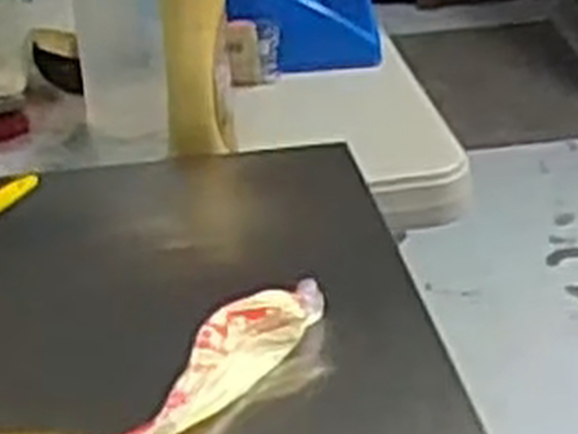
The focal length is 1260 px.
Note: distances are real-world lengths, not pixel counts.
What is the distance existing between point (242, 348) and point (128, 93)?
0.43 m

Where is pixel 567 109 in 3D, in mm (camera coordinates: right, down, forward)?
(563, -216, 2541)

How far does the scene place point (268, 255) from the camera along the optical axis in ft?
3.34

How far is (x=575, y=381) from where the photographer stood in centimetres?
182.2

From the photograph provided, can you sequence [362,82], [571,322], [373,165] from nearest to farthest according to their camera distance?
[373,165] < [362,82] < [571,322]

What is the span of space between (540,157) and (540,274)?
390 mm

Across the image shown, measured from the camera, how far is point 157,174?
910 millimetres

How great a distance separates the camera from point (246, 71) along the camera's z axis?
107.9 cm

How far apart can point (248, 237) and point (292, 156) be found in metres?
0.12

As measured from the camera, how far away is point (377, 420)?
65.5cm

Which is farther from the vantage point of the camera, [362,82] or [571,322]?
[571,322]

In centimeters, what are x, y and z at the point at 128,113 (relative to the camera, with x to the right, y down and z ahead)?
(-13.1, -8.4, 103.1)

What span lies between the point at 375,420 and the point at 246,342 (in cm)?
7.9

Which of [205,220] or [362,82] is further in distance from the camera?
[362,82]

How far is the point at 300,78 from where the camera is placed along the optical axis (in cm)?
108.9

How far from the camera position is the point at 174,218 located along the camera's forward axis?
0.97 meters

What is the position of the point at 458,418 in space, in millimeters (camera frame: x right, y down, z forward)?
(92, 109, 675)

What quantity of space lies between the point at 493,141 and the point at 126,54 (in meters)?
1.51

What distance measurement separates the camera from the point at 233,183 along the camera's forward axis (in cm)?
92.3

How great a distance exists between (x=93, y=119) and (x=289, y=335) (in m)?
0.42

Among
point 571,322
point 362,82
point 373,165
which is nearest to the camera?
point 373,165

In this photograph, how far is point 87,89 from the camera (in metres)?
1.04
